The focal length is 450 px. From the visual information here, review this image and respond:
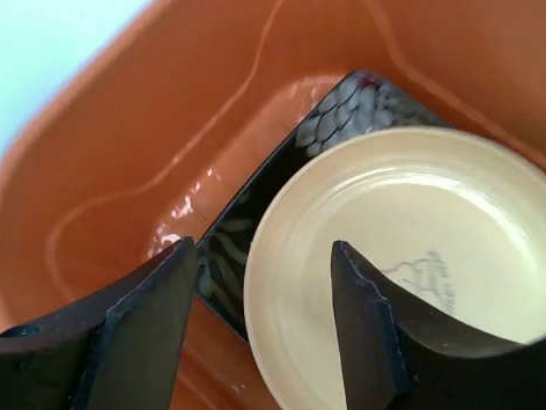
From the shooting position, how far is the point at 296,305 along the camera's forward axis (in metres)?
0.274

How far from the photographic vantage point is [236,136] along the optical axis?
34.8cm

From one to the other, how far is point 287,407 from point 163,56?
19.9 cm

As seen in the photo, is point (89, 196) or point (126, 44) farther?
point (89, 196)

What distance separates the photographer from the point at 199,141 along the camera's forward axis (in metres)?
0.317

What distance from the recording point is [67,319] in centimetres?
8.4

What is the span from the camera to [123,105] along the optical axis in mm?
240

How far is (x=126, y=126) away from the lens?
25.1 centimetres

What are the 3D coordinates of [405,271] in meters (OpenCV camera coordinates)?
(0.080, 0.040, 0.271)

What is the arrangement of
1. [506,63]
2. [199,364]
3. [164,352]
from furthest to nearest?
[199,364] > [506,63] > [164,352]

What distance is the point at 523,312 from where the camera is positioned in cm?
24.7

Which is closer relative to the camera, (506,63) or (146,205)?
(506,63)

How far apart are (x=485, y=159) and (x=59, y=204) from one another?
242mm

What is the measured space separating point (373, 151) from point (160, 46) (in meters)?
0.139

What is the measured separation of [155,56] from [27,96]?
9.66 inches

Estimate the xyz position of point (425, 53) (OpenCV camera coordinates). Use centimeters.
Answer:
(9.8, -9.7, 28.7)

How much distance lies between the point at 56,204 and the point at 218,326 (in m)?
0.134

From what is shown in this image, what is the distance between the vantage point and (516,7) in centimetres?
21.6

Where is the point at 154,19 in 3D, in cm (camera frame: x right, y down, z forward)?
(-5.8, -9.1, 22.1)

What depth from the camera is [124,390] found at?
0.080m

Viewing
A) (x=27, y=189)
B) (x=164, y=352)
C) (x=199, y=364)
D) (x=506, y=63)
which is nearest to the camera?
(x=164, y=352)

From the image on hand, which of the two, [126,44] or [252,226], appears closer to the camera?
[126,44]

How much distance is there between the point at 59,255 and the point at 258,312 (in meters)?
0.114
